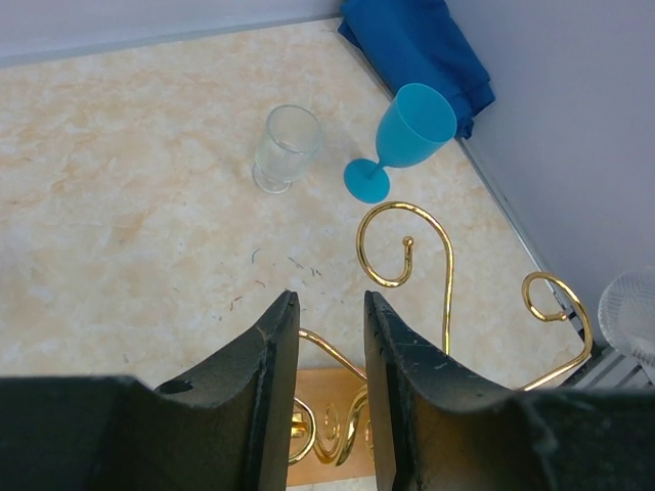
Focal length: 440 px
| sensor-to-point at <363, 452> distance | 502 mm |
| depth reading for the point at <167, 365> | 482 mm |
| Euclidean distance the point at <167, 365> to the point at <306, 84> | 461 mm |
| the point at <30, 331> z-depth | 450 mm |
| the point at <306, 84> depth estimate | 694 mm |
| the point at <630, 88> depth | 596 mm |
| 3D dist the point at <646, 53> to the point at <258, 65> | 534 mm |
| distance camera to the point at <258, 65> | 675 mm |
